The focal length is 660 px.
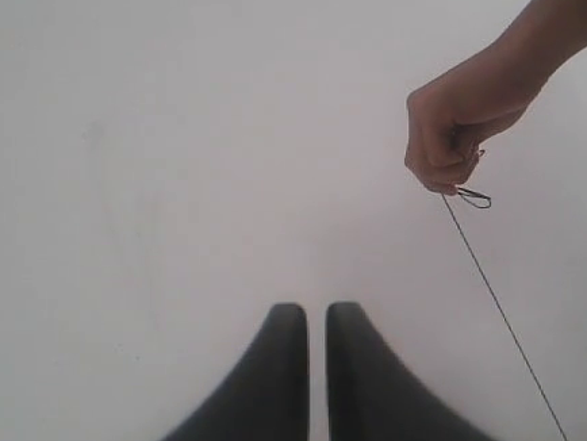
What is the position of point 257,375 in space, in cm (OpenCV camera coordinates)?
(-0.5, 2.0, 8.7)

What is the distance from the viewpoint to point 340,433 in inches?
2.99

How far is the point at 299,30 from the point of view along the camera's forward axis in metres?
0.326

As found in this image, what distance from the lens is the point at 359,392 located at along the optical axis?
0.266 ft

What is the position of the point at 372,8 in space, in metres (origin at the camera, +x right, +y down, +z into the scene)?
(0.040, -0.107, 0.333)

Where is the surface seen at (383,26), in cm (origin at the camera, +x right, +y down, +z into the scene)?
(4.5, -9.8, 33.0)

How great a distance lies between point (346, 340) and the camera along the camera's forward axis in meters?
0.096

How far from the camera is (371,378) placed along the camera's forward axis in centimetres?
8.5

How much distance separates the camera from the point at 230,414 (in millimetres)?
77

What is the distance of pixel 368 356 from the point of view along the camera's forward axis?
9.1cm

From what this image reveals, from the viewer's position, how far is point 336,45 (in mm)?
323

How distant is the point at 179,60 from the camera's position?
316mm

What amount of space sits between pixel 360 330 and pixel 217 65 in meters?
0.237
